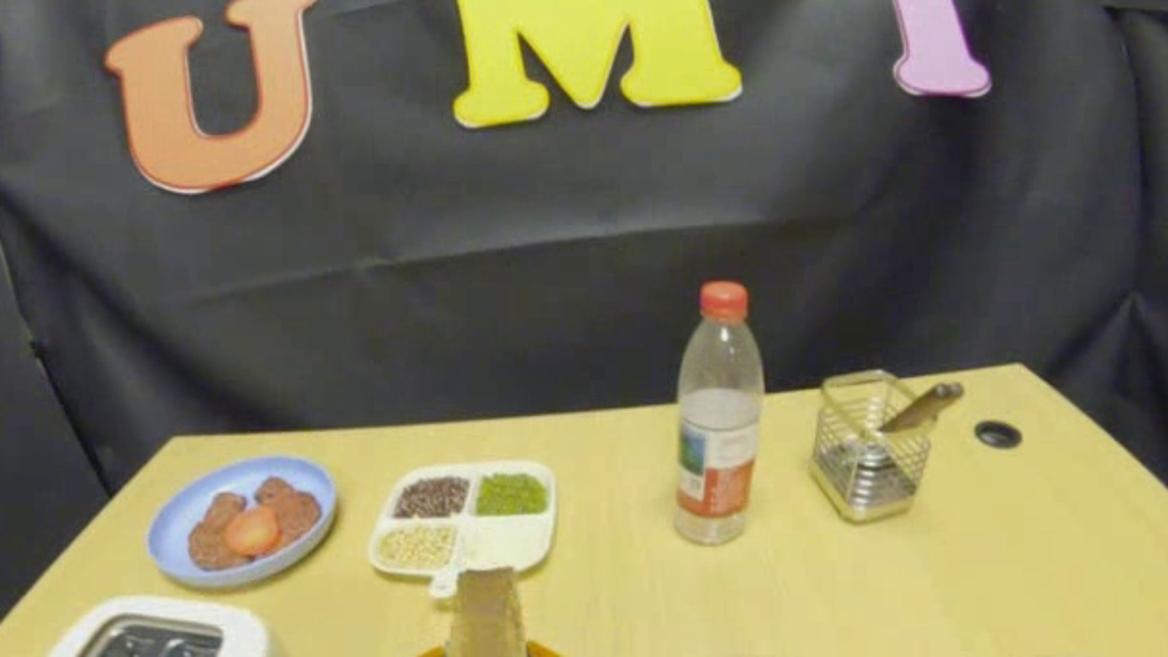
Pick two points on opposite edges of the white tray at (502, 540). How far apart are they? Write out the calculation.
Actual size ≈ 16.2 cm
Edges: (371, 534), (554, 526)
Apparent size = √((554 - 371)² + (534 - 526)²) = 183 px
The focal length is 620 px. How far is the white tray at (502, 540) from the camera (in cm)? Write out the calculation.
Distance = focal length × actual size / apparent size = 620 × 16.2 / 183 = 54.9 cm
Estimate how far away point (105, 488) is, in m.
0.920
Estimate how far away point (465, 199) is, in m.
0.753
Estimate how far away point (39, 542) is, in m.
0.753
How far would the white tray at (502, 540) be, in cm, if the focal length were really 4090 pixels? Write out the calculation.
Distance = focal length × actual size / apparent size = 4090 × 16.2 / 183 = 362.1 cm
